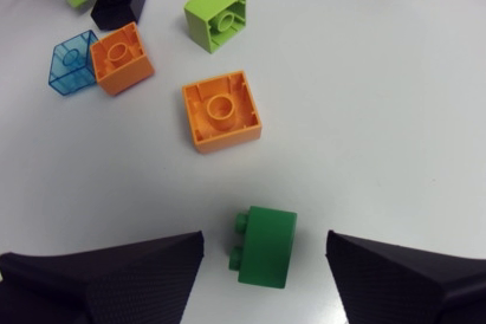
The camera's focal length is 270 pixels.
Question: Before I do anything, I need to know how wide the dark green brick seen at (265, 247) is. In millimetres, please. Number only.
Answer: 20

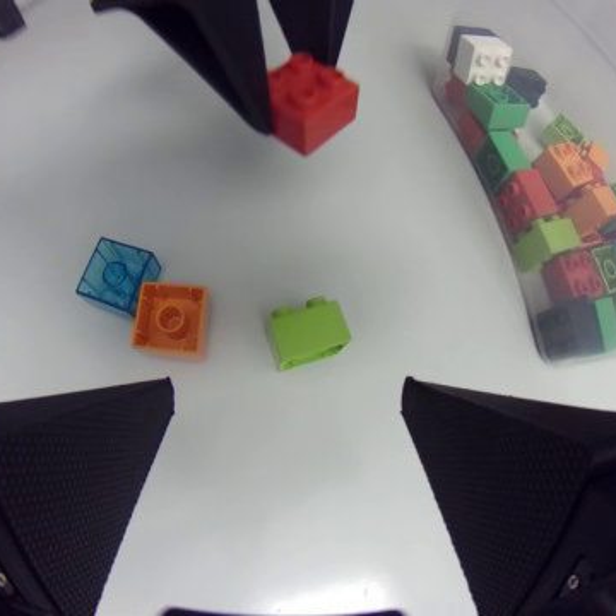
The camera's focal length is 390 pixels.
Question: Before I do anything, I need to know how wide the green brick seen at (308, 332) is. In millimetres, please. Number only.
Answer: 23

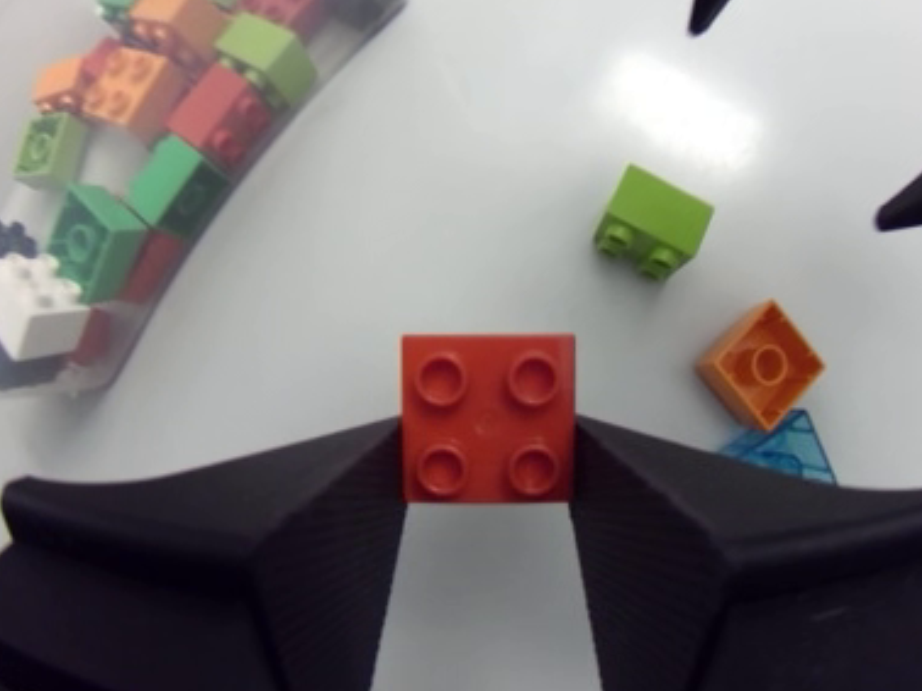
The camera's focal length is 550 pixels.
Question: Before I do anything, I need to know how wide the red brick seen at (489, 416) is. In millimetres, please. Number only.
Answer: 31

